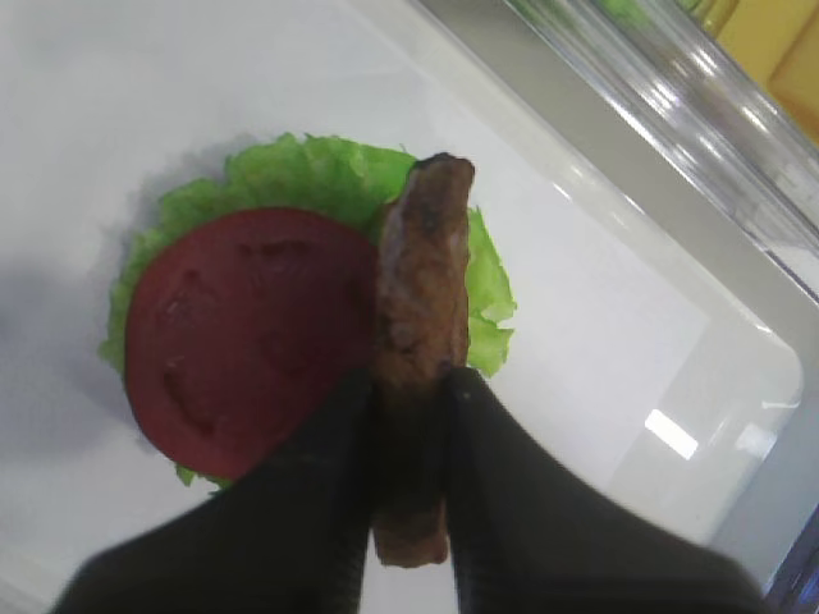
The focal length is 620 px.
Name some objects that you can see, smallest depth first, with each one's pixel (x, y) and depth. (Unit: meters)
- red tomato slice: [239, 329]; 0.176 m
- clear plastic container: [649, 59]; 0.181 m
- green lettuce leaf: [187, 476]; 0.183 m
- green lettuce leaf: [347, 182]; 0.187 m
- yellow cheese slice: [758, 35]; 0.208 m
- white tray: [628, 362]; 0.245 m

